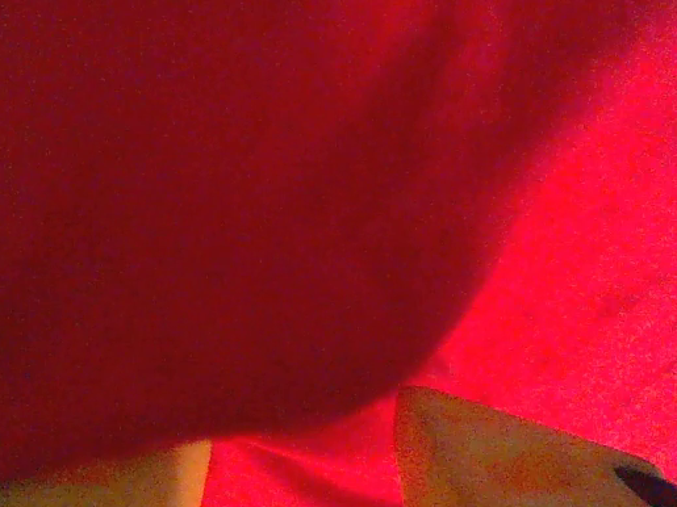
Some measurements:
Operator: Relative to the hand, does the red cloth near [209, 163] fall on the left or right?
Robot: left
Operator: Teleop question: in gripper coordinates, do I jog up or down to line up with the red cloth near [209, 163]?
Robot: up
